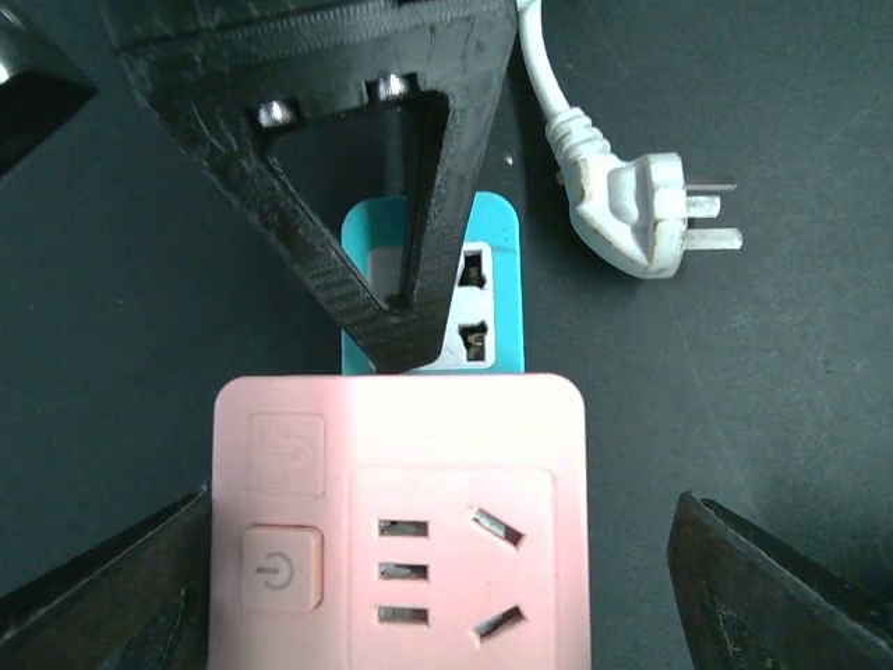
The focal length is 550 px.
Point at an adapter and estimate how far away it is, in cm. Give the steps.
Pixel: (392, 533)
Edge pixels: (212, 522), (586, 522)
Span in pixels = 586 - 212 = 374 px
Real span ≈ 5.8 cm
Distance = focal length * real span / span in pixels = 550 * 5.8 / 374 = 8.5 cm
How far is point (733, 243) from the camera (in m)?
0.15
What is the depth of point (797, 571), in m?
0.07
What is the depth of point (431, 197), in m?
0.11
